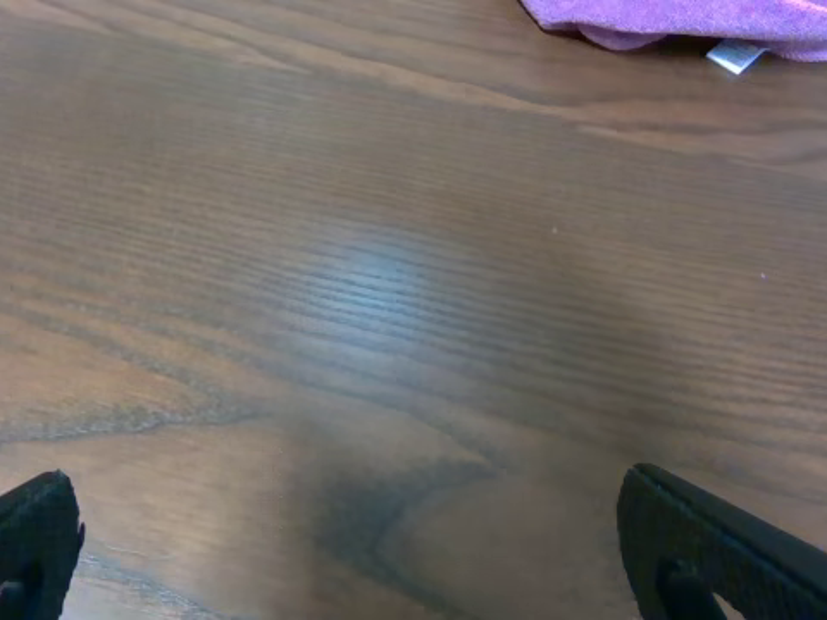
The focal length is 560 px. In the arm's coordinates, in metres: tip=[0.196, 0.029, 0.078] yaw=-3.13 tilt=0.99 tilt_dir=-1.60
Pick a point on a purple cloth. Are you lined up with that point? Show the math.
Purple cloth: pixel (810, 37)
Where the gripper would land if it went straight down: (318, 574)
Offset right in the image ≈ 0.248 m
Offset up in the image ≈ 0.253 m
Image right, in the arm's axes = (cos(yaw), sin(yaw)) = (cos(-3.13), sin(-3.13)) = (-1.000, -0.012)
Image up, in the arm's axes = (-sin(yaw), cos(yaw)) = (0.012, -1.000)
Move = offset right × image right + offset up × image up = 0.248 × (-1.000, -0.012) + 0.253 × (0.012, -1.000) = (-0.245, -0.256) m
Goal = tip + move = (0.196, 0.029) + (-0.245, -0.256) = (-0.049, -0.227) m
Length of the move = √((-0.245)² + (-0.256)²) = 0.354 m
Lined up (within 0.02 m)? 0.354 ≥ 0.02, so no
